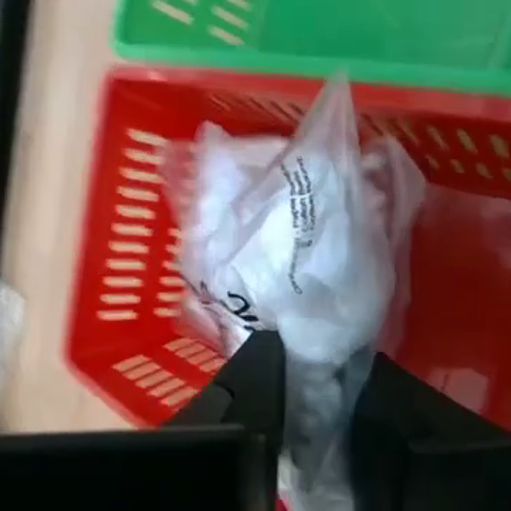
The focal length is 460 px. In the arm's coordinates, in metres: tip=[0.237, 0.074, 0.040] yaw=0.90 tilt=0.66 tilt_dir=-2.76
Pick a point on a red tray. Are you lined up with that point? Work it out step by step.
Red tray: at (486, 354)
Spot straight below the gripper: (386, 310)
Error right in the picture: about 0.032 m
Error up in the picture: about -0.011 m
Picture right, in the arm's axes = (cos(yaw), sin(yaw)) = (cos(0.90), sin(0.90)) = (0.622, 0.783)
Picture up, in the arm's axes = (-sin(yaw), cos(yaw)) = (-0.783, 0.622)
Move = error right * picture right + error up * picture up = 0.032 * (0.622, 0.783) + (-0.011) * (-0.783, 0.622) = (0.029, 0.018) m
New position = tip + move = (0.237, 0.074) + (0.029, 0.018) = (0.266, 0.092) m
Distance to move = sqrt(0.029^2 + 0.018^2) = 0.034 m
Lined up (within 0.02 m)? 0.034 >= 0.02, so no
